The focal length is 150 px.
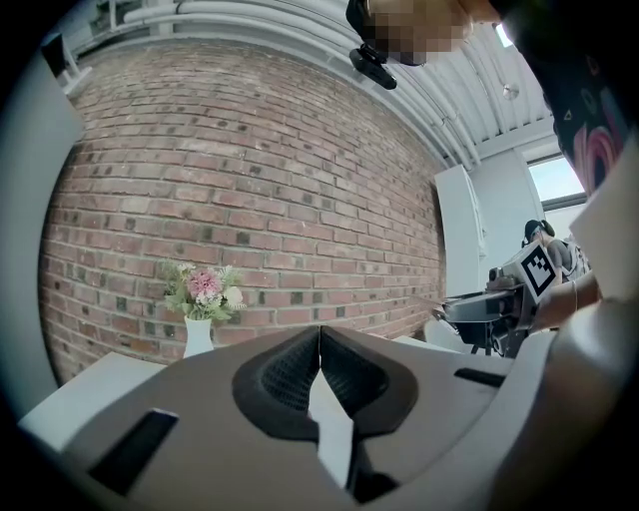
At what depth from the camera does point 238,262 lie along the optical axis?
0.422 metres

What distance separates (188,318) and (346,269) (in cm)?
53.7

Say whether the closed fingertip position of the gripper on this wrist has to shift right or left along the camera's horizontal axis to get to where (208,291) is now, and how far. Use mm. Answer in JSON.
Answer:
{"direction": "left", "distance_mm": 214}

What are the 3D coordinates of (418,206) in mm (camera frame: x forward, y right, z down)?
(984, 748, -362)

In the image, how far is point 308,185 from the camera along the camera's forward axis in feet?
1.832

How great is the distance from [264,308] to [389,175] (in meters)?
1.001

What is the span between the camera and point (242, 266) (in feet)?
1.401

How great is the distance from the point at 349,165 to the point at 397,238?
475 mm

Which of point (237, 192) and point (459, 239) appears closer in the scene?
point (237, 192)

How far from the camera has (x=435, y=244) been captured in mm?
1069

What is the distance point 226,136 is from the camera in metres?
0.419

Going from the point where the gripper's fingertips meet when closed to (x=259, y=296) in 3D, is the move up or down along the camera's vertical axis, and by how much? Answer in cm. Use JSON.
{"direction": "down", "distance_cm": 8.0}

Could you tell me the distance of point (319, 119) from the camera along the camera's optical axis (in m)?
0.630

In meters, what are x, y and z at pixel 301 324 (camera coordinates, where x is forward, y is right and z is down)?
(0.497, -0.062, 0.247)

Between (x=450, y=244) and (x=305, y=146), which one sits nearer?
(x=305, y=146)

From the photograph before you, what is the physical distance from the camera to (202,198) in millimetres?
382

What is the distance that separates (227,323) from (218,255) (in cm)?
20.5

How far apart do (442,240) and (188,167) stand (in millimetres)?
1772

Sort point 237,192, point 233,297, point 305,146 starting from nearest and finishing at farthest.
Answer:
point 233,297, point 237,192, point 305,146

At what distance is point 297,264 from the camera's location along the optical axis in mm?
509

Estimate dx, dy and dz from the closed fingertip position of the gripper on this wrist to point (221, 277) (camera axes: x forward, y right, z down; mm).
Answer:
(180, -218, -2)

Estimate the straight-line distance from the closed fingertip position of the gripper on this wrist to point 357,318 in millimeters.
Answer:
575

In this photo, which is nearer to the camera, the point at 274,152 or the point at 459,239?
the point at 274,152

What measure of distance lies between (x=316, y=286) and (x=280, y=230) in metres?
0.236

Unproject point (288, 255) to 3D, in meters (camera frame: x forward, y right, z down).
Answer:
(0.497, -0.103, 0.002)

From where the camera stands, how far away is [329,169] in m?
0.618

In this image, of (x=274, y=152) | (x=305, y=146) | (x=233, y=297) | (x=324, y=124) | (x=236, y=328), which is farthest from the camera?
(x=324, y=124)
